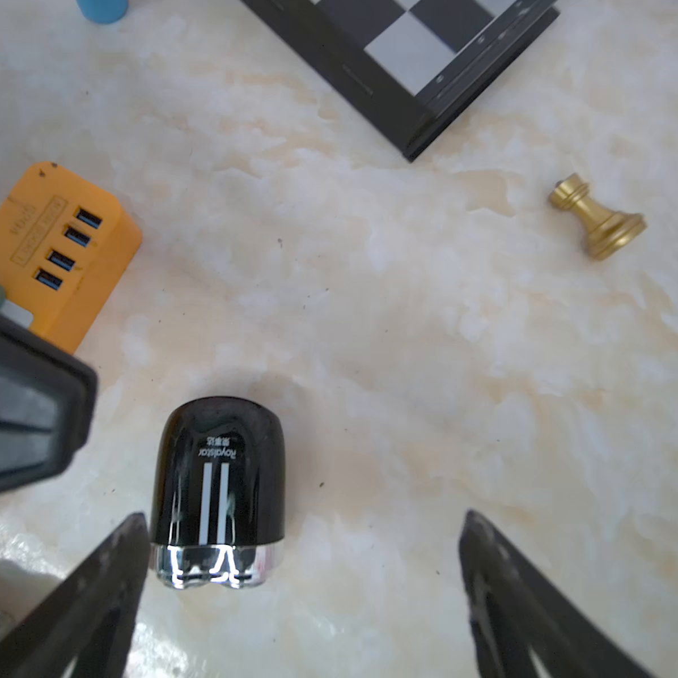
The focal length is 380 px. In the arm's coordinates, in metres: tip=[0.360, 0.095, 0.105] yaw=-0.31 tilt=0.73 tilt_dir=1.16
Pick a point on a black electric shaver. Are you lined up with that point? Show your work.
Black electric shaver: at (220, 485)
Spot straight below the gripper: (288, 487)
Error right in the picture ~ -0.030 m
Error up in the picture ~ 0.005 m
Picture right, in the arm's axes = (cos(yaw), sin(yaw)) = (cos(-0.31), sin(-0.31)) = (0.952, -0.305)
Picture up, in the arm's axes = (-sin(yaw), cos(yaw)) = (0.305, 0.952)
Move = error right * picture right + error up * picture up = -0.030 * (0.952, -0.305) + 0.005 * (0.305, 0.952) = (-0.027, 0.014) m
New position = tip + move = (0.360, 0.095) + (-0.027, 0.014) = (0.333, 0.109) m
Distance to move = sqrt((-0.027)**2 + 0.014**2) = 0.030 m
Lined up (within 0.02 m)? 0.030 >= 0.02, so no
